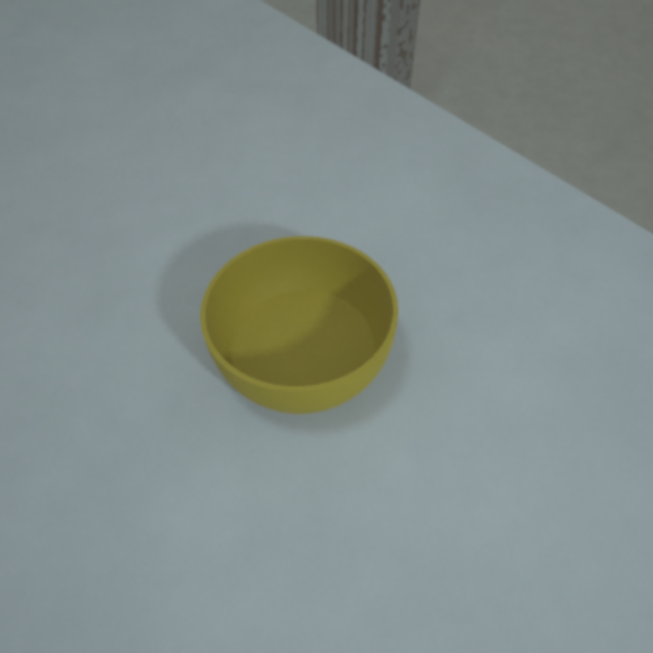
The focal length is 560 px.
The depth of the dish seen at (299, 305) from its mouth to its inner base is 37 mm.
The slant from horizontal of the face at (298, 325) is 0 deg.
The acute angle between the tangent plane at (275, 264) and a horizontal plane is 82 deg.
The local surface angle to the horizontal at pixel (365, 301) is 69 deg.
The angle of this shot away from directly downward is 37 deg.
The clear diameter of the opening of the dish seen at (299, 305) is 99 mm.
